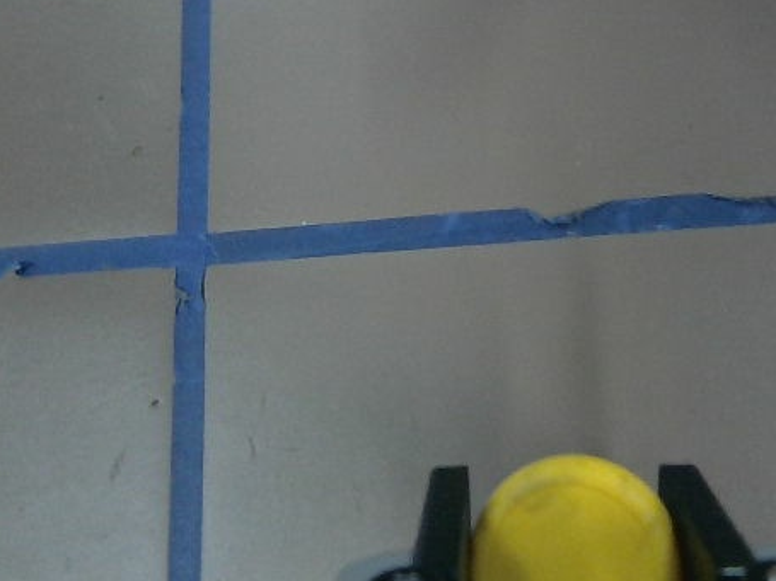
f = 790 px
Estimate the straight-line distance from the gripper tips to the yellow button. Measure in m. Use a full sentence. The yellow button is located 0.021 meters from the end effector's fingertips.
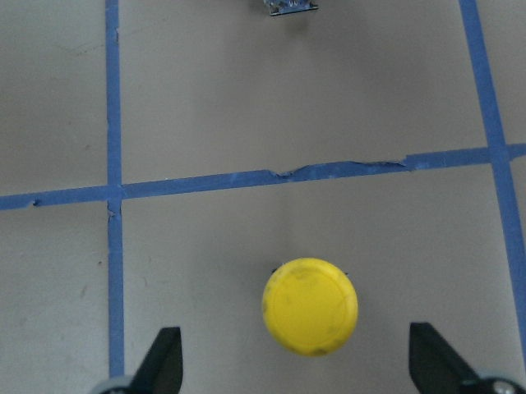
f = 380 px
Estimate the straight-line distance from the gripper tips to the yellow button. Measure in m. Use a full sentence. The yellow button is located 0.020 meters from the end effector's fingertips.
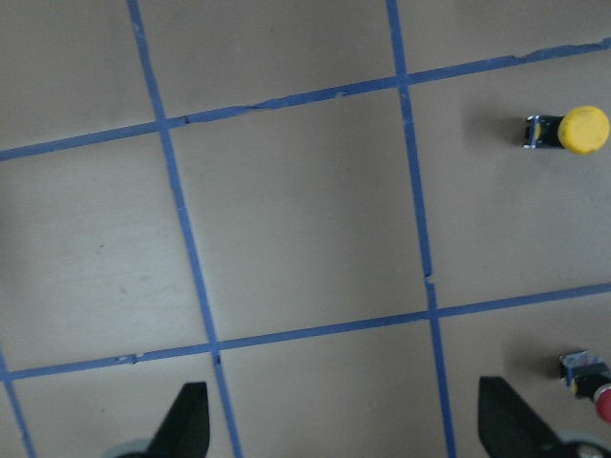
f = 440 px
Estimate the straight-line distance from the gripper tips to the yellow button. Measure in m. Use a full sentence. The yellow button is located 0.314 meters from the end effector's fingertips.
